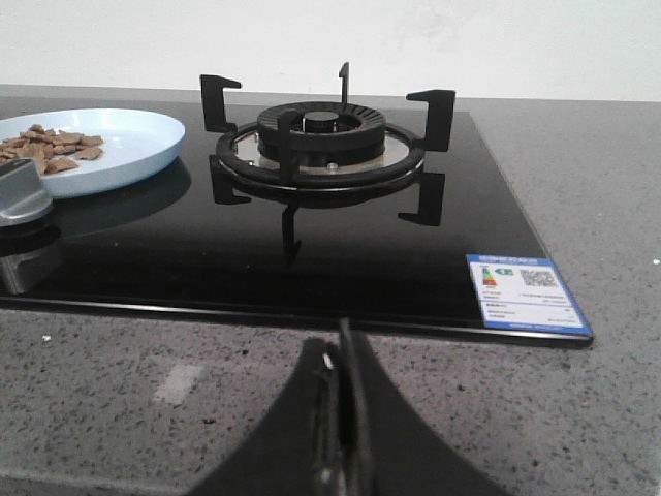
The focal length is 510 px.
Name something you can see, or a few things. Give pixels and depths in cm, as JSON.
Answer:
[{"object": "label", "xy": [527, 295], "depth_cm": 25.5}, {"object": "plate", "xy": [133, 140], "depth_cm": 45.8}]

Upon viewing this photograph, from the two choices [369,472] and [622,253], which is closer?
[369,472]

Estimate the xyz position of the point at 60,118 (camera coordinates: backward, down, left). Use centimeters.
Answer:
(-47.6, -10.9, 24.8)

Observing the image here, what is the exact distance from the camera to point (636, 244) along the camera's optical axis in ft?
1.050

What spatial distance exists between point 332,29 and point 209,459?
59.5cm

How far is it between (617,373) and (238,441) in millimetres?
160

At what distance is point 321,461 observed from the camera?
0.069 meters

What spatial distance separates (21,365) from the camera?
0.218m

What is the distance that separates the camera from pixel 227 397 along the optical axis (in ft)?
0.667

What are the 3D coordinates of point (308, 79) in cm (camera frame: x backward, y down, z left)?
(-69.6, -21.4, 2.6)

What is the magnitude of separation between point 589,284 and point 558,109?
412 mm

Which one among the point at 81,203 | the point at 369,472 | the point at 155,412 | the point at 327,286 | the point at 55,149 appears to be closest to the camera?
the point at 369,472

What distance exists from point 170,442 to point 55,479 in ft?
0.123

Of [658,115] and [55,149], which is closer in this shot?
[55,149]

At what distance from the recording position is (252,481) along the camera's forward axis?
0.064 meters

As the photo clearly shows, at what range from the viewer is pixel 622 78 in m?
0.656

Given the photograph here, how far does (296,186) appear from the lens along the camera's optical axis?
0.368 m

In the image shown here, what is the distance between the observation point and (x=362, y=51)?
671 millimetres
